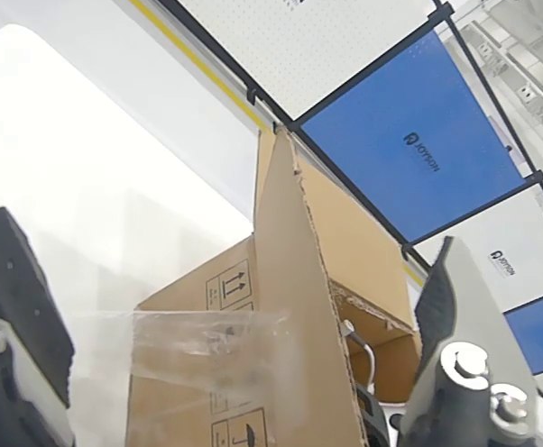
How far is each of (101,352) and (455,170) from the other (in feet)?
10.63

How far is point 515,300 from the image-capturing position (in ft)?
13.75

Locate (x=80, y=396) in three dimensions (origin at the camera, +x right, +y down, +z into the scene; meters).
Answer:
(-0.156, 0.143, 0.338)

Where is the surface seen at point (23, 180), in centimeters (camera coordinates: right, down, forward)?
(-24.0, -4.2, 39.3)

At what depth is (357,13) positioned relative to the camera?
2.42m

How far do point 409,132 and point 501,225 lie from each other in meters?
1.25

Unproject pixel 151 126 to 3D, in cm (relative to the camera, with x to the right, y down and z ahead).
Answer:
(-51.2, -41.6, 180.8)

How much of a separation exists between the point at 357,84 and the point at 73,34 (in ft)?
5.56

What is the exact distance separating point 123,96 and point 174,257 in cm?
144.2

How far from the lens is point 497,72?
227.03 inches

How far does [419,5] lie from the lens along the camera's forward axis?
2.43 metres

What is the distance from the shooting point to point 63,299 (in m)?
0.37

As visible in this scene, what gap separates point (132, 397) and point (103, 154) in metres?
0.29

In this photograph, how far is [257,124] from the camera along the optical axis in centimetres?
270.1

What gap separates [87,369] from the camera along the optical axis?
1.163 feet

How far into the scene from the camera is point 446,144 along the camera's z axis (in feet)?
10.07

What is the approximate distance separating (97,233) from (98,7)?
1.91 m

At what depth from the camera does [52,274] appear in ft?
1.22
